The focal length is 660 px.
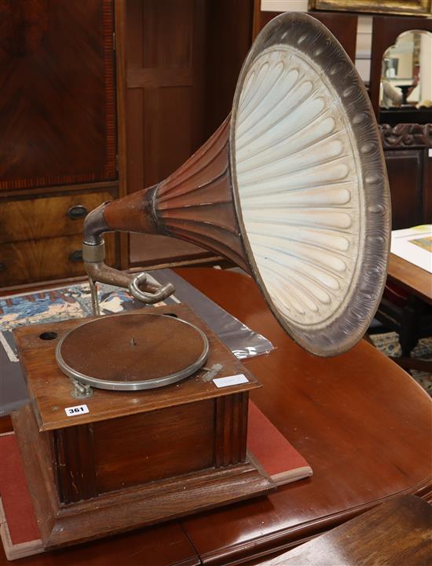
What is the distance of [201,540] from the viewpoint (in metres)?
1.07

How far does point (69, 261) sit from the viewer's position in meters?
3.36

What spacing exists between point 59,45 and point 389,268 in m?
1.79

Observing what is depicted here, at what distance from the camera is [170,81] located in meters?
4.37

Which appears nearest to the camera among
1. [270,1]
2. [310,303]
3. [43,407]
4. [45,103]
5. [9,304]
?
[43,407]

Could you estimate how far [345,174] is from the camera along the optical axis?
1.26 metres

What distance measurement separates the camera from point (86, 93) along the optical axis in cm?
313

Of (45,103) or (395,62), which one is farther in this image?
(395,62)

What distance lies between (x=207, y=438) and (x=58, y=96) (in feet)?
7.67

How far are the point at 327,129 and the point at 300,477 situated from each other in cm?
65

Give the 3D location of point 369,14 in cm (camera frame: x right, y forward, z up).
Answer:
(97, 420, 170)

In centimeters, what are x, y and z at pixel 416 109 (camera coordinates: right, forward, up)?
(134, 441, 116)

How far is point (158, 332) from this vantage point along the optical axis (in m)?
1.26

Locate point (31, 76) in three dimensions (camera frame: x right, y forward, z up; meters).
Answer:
(-0.83, 2.99, 0.93)

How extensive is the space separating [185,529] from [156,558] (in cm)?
8

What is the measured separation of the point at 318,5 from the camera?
4000mm

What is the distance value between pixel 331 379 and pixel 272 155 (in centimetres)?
57

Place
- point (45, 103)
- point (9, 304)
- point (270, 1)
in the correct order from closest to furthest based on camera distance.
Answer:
point (9, 304) < point (45, 103) < point (270, 1)

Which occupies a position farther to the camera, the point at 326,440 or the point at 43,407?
the point at 326,440

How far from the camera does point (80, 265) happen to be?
3.40m

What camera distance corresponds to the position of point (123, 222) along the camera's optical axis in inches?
49.0

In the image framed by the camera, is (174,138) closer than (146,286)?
No

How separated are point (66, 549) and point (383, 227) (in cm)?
79
